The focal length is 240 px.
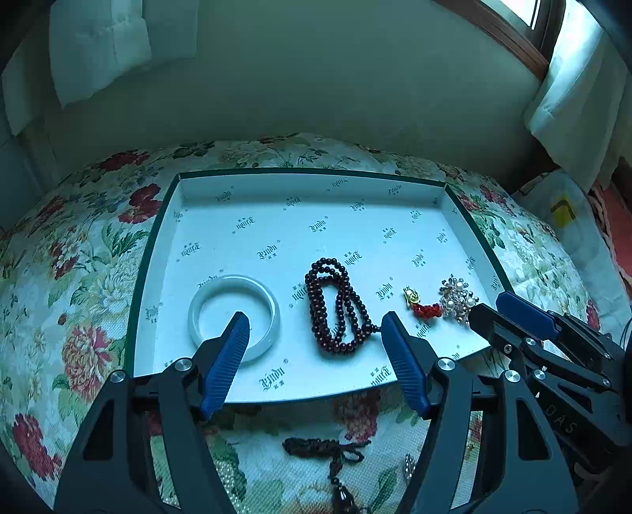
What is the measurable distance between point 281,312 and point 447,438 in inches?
5.95

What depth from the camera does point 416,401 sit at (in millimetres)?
65

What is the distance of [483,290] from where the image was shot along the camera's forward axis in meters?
0.224

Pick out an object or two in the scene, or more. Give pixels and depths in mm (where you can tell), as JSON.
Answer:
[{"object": "pearl brooch", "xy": [458, 299], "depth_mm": 195}, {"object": "plastic bag", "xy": [561, 214]}, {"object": "dark red bead string", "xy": [336, 312]}, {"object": "tassel", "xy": [328, 451], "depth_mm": 119}, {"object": "white bangle", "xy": [272, 315]}]

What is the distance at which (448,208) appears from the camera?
0.282 metres

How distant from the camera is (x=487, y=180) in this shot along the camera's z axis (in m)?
0.465

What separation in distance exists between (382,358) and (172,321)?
0.163 m

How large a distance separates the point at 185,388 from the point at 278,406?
0.316 feet

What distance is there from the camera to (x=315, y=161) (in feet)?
1.067

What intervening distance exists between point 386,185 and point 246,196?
0.162 metres

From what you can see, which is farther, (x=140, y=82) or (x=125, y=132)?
(x=125, y=132)

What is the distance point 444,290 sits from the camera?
20.9cm

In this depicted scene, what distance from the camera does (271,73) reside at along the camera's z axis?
330 millimetres

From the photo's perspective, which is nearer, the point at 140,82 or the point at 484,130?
the point at 140,82

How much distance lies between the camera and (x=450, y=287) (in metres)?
0.205

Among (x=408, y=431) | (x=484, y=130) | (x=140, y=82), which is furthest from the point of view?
(x=484, y=130)

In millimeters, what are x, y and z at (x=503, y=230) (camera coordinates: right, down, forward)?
(309, -40, 312)

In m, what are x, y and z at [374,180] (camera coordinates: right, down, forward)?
(0.068, -0.087, 0.267)
